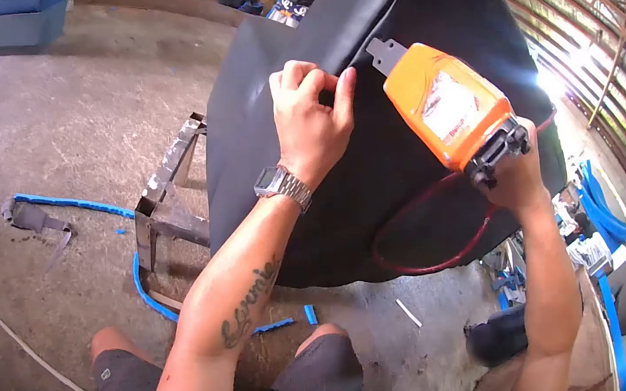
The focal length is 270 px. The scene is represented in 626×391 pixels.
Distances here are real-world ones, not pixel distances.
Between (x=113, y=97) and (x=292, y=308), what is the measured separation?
4.909 feet

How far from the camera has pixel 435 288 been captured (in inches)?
60.45

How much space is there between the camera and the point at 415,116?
0.16m

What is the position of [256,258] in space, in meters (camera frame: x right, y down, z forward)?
(-0.053, 0.059, 0.244)

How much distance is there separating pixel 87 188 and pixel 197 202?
19.77 inches

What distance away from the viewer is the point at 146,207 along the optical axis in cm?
56.6

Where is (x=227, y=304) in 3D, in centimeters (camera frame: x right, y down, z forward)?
(-7.9, 10.1, 22.8)

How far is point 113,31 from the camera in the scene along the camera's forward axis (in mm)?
1838

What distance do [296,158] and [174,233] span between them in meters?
0.48

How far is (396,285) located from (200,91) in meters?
1.78

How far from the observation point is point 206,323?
0.22 metres

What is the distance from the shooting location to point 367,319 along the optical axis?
1.11 meters

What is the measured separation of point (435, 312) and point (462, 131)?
1578 millimetres

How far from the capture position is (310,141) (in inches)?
9.65

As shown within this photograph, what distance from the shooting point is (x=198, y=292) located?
228 mm

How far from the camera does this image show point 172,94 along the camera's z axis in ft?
4.91

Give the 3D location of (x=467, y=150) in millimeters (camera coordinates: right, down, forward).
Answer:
(89, -26, 135)
